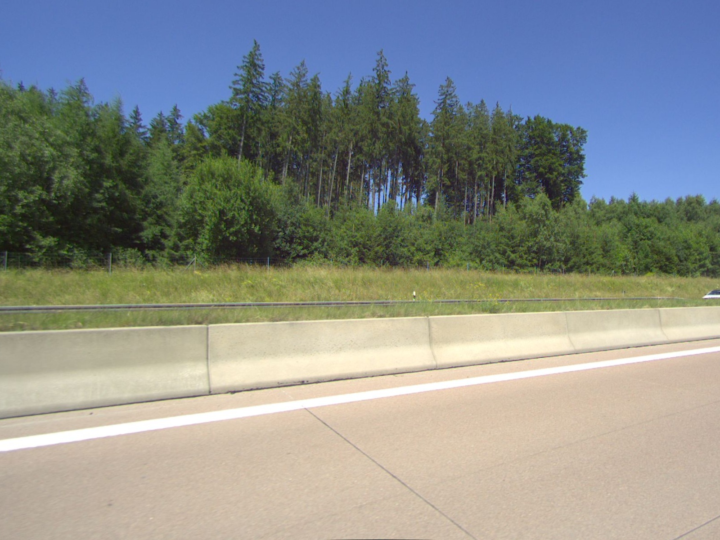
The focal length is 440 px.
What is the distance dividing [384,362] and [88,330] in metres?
3.86

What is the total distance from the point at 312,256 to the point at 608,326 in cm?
3140

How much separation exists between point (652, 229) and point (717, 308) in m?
69.9

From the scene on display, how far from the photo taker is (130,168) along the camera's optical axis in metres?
35.5

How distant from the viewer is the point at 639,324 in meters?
10.2

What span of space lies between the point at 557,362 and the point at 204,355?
5.55 metres

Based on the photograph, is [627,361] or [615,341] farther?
[615,341]

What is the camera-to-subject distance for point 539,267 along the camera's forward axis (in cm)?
5434

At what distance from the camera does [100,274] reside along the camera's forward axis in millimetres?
26397

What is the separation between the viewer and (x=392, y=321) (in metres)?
7.06

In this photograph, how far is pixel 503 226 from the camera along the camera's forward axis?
2197 inches

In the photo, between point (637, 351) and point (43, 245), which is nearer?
point (637, 351)

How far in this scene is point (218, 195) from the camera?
109ft

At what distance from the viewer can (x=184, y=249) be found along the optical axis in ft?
110

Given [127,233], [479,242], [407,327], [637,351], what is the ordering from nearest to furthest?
[407,327] → [637,351] → [127,233] → [479,242]

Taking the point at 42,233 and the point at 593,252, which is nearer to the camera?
the point at 42,233

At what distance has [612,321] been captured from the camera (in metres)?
9.76

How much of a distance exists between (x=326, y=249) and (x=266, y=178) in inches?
324

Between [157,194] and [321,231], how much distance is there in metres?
13.8

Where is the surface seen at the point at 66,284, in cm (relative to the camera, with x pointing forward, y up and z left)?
(2493, -77, 1586)

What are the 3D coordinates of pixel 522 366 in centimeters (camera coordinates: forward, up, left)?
(695, -148, -261)

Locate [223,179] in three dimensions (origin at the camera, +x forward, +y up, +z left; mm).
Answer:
(36303, 6946, 10899)

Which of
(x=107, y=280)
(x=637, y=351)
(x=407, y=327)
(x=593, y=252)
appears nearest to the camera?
(x=407, y=327)
